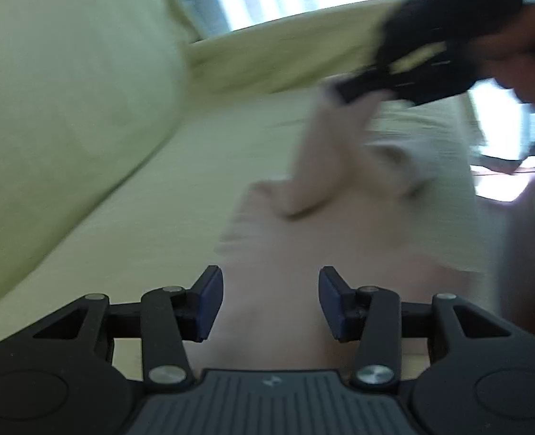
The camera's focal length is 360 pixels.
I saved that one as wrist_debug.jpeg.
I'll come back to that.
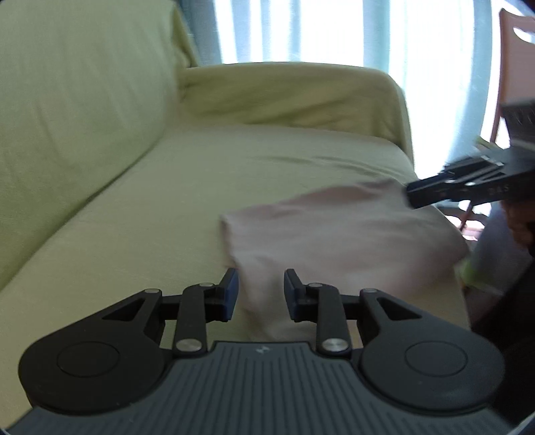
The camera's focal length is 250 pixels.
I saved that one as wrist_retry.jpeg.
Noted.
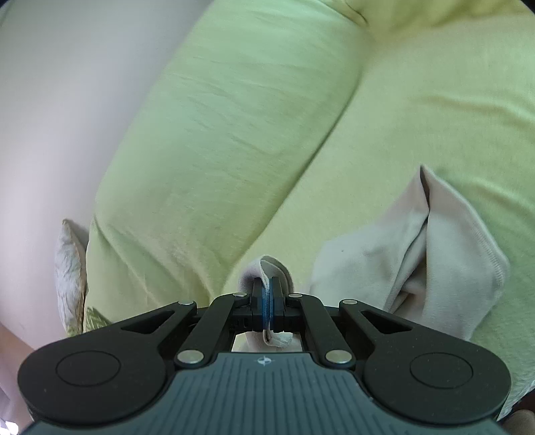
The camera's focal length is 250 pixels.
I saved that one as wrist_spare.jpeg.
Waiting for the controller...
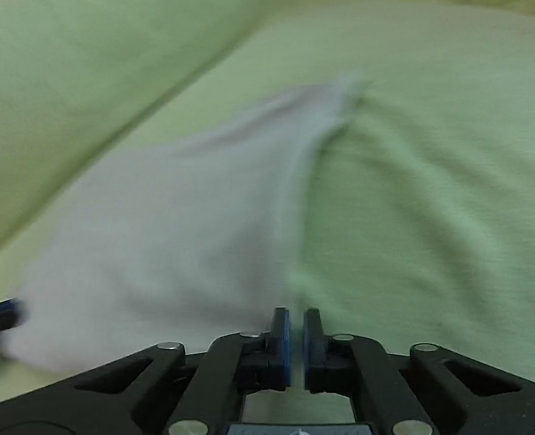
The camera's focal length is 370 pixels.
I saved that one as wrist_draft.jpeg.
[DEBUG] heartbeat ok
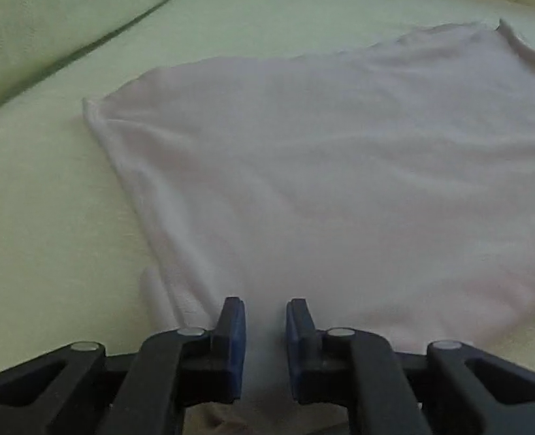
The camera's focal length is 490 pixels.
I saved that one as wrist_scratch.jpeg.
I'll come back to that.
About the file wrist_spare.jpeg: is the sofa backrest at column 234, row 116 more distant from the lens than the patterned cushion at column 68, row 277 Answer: no
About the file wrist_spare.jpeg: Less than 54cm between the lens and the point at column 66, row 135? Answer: no
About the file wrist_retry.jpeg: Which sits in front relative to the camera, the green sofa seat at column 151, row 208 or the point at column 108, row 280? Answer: the point at column 108, row 280
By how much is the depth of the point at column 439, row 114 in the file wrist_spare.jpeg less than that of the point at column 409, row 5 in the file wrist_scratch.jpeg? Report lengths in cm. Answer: 24.6cm
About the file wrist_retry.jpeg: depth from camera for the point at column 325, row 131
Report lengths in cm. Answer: 56.4cm
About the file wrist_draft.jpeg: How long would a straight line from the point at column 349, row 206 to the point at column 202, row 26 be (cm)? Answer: 45.3cm
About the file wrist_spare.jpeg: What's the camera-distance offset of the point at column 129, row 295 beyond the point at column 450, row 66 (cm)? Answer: 47.1cm
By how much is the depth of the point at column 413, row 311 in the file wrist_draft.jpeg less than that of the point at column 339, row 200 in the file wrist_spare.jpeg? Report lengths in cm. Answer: 20.9cm
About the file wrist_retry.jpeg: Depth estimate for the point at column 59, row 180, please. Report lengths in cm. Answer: 30.6cm
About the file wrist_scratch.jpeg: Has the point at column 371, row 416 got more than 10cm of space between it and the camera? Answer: no
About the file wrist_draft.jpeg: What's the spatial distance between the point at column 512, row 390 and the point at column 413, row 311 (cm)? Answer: 8.6cm
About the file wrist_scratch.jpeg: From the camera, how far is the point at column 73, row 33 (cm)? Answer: 39.9cm
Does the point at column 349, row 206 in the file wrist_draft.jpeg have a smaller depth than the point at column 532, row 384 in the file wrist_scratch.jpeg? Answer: no
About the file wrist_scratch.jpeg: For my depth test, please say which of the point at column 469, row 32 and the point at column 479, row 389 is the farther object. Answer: the point at column 469, row 32
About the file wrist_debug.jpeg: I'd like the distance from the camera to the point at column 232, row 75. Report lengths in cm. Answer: 81.6cm
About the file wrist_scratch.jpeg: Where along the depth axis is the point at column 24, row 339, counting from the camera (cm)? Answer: 17.7cm
